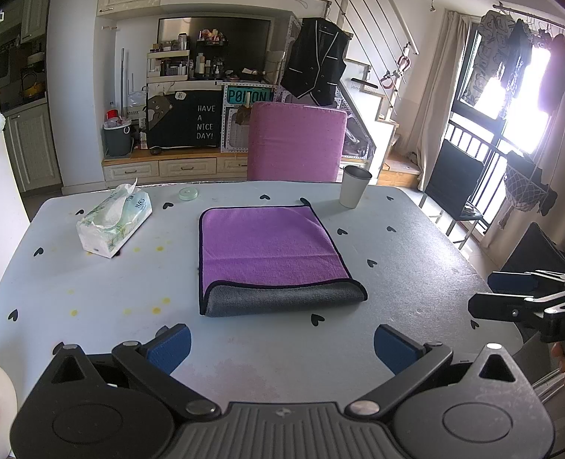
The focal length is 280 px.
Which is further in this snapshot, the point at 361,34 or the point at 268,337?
the point at 361,34

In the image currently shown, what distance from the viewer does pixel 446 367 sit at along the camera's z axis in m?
0.078

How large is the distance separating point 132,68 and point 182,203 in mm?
2199

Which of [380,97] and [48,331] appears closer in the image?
[48,331]

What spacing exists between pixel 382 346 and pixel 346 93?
93.90 inches

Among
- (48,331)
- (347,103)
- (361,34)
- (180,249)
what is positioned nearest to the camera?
(48,331)

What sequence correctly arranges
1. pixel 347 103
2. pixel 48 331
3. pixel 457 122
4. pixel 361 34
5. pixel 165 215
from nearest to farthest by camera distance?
pixel 48 331 < pixel 165 215 < pixel 361 34 < pixel 347 103 < pixel 457 122

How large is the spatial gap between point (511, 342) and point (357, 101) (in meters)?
2.229

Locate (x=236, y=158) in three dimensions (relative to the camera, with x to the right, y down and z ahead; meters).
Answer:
(-0.384, -0.604, 2.271)

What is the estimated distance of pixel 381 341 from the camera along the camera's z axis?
0.127m

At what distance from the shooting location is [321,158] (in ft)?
7.234

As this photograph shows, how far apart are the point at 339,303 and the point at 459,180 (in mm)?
1673

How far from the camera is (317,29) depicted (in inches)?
66.19

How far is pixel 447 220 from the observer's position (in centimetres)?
226.1

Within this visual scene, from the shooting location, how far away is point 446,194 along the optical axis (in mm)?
1748

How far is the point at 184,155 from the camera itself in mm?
2138

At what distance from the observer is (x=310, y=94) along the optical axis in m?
2.025

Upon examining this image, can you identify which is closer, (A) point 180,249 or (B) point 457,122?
(A) point 180,249

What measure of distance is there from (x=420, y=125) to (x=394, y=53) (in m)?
1.146

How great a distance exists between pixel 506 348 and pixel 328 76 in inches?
83.08

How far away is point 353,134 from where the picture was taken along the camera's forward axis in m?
2.418

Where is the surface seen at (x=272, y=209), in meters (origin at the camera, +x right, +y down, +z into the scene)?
(-0.025, -0.051, 0.705)

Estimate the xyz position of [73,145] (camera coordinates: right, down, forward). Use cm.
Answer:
(-170.9, -75.1, 173.5)
